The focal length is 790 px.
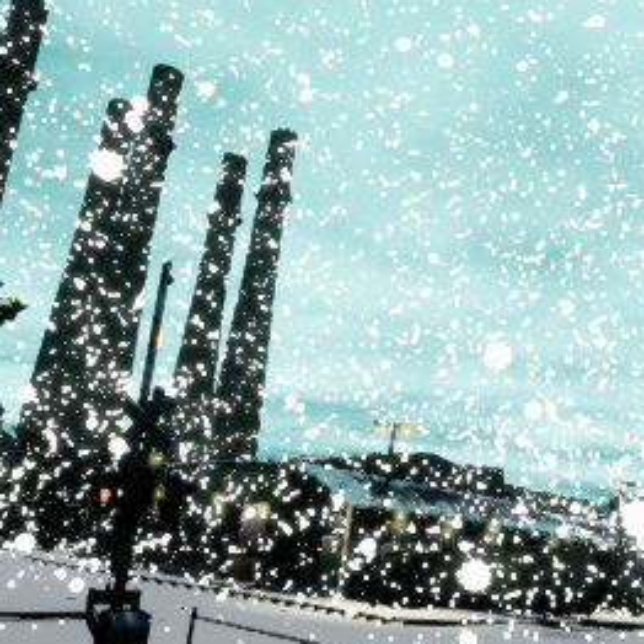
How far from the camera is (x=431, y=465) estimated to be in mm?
57610

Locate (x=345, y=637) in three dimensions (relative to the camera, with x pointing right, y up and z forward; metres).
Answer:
(1.12, -11.85, 29.09)

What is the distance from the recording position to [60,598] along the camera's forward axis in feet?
109

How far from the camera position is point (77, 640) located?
23522 millimetres

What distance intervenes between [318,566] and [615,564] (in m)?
18.7

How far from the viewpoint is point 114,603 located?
12744 mm

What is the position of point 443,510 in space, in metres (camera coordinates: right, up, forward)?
(8.46, -12.74, 51.23)

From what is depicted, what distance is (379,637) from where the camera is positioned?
98.2 feet

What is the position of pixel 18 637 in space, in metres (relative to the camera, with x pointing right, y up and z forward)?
(-7.95, -8.78, 23.22)

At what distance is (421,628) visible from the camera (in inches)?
1394

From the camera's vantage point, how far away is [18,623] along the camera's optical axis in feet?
87.0

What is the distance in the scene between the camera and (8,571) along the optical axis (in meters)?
51.8

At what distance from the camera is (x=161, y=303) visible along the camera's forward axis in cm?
1459
